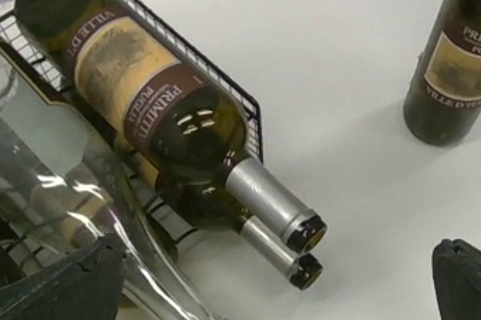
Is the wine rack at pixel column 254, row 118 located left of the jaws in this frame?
Yep.
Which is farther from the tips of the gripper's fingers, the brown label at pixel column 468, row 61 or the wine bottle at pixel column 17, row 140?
The brown label.
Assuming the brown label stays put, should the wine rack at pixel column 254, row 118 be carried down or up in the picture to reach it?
Up.
